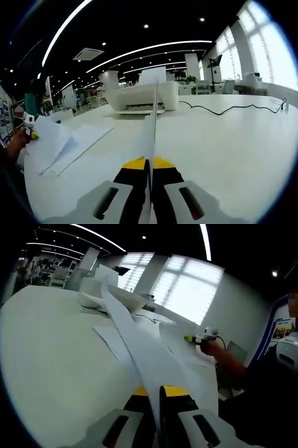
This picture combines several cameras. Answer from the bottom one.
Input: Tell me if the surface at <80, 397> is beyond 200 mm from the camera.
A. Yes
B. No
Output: B
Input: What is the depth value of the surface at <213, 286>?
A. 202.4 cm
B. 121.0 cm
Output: A
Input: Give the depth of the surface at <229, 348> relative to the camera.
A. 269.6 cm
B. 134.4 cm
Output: B
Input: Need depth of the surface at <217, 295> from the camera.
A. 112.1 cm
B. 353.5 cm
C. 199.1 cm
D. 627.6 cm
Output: C
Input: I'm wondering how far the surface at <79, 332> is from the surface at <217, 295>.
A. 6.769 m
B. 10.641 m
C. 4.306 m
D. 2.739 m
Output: D
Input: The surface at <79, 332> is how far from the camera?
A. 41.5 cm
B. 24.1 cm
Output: B
